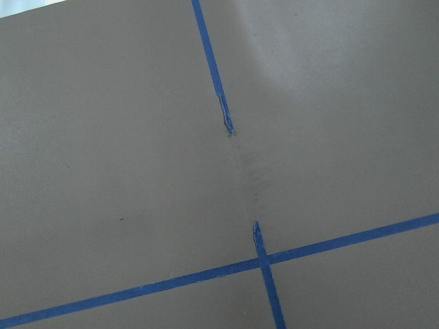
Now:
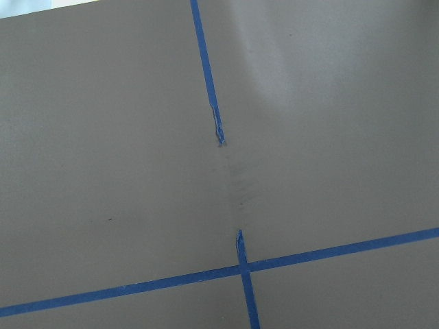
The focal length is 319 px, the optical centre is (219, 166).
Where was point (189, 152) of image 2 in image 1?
[198, 144]
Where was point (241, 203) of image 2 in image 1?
[256, 194]
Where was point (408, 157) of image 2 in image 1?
[428, 135]
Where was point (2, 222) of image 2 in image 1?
[12, 228]
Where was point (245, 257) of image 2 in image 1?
[263, 249]
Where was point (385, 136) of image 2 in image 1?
[403, 113]
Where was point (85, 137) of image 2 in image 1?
[89, 136]
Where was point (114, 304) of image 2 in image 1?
[132, 306]
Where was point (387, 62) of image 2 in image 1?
[400, 35]
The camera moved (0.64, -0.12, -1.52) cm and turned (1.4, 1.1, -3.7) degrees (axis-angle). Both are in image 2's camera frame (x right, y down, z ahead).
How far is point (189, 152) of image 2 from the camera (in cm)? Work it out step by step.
Match in image 1: (198, 144)
Lens distortion: small
Corrected for the turn = (198, 144) rotated by (-1.4, -1.1, 3.7) degrees = (193, 150)
Parallax in x = 193 - 189 = 4 px, too small to triangulate
Depth by eye ≈ 39.4 cm
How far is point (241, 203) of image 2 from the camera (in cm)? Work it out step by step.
Match in image 1: (256, 194)
Lens distortion: small
Corrected for the turn = (256, 194) rotated by (-1.4, -1.1, 3.7) degrees = (248, 204)
Parallax in x = 248 - 241 = 7 px, too small to triangulate
Depth by eye ≈ 37.4 cm
